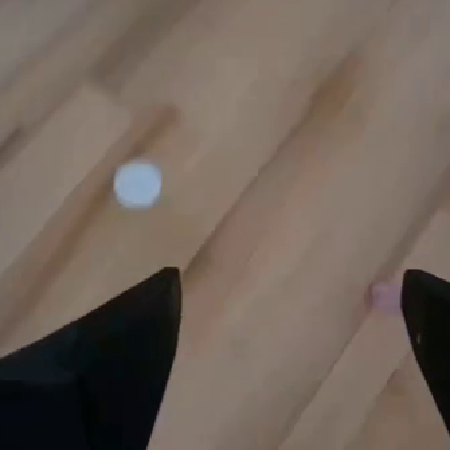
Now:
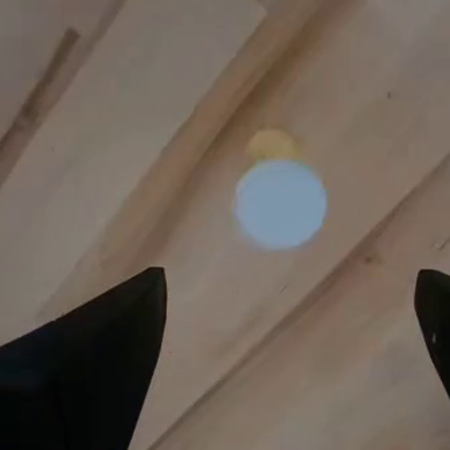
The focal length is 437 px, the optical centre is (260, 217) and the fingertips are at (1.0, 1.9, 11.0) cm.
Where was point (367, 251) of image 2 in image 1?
[204, 257]
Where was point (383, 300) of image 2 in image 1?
[218, 292]
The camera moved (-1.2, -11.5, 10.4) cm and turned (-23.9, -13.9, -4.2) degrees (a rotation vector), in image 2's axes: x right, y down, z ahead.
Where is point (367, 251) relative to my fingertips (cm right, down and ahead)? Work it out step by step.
Match in image 1: (204, 257)
Lens distortion: small
With the camera's turn undone = (204, 257) rotated by (23.9, 13.9, 4.2) degrees = (316, 68)
Parallax in y = 68 - 251 = -183 px
Pixels from centre = 68 - 217 = -149 px
Depth = (focal length × move down - pixels from centre × move ahead) / parallax = (437 × (-11.5) - (-149) × 10.4) / (-183) = (-5025.5 - (-1549.6)) / (-183) = -3475.9 / (-183) = 19.0 cm
Right of the camera = (x - centre x) × depth / focal length = (367 - 260) × 19.0 / 437 = 4.7 cm
Down from the camera = (y - centre y) × depth / focal length = (251 - 217) × 19.0 / 437 = 1.5 cm
From the fingertips = (right, down, depth) - fingertips = (4.7, 1.5, 19.0) - (1.0, 1.9, 11.0) = (3.7, -0.4, 8.0) cm
Between the fingers? no
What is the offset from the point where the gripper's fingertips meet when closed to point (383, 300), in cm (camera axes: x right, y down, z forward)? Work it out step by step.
Match in image 1: (218, 292)
Lens distortion: small
With the camera's turn undone = (218, 292) rotated by (23.9, 13.9, 4.2) degrees = (328, 107)
Parallax in y = 107 - 300 = -193 px
Pixels from centre = 107 - 217 = -110 px
Depth = (focal length × move down - pixels from centre × move ahead) / parallax = (437 × (-11.5) - (-110) × 10.4) / (-193) = (-5025.5 - (-1144)) / (-193) = -3881.5 / (-193) = 20.1 cm
Right of the camera = (x - centre x) × depth / focal length = (383 - 260) × 20.1 / 437 = 5.7 cm
Down from the camera = (y - centre y) × depth / focal length = (300 - 217) × 20.1 / 437 = 3.8 cm
From the fingertips = (right, down, depth) - fingertips = (5.7, 3.8, 20.1) - (1.0, 1.9, 11.0) = (4.7, 1.9, 9.1) cm
Between the fingers? no
